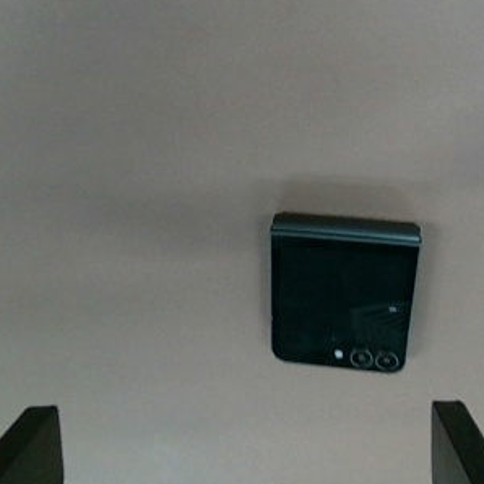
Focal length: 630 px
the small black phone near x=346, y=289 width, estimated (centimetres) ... 7
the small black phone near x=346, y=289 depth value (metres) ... 0.31
